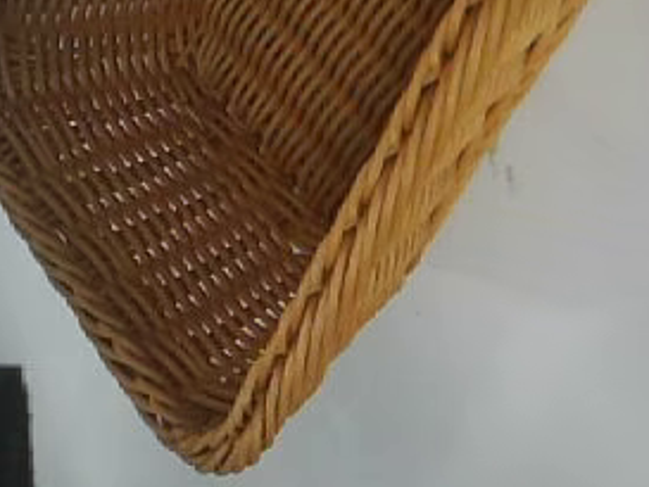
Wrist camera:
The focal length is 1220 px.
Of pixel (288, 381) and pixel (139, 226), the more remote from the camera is pixel (139, 226).
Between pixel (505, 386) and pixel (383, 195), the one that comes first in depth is pixel (383, 195).
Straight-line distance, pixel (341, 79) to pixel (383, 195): 11.5 centimetres.
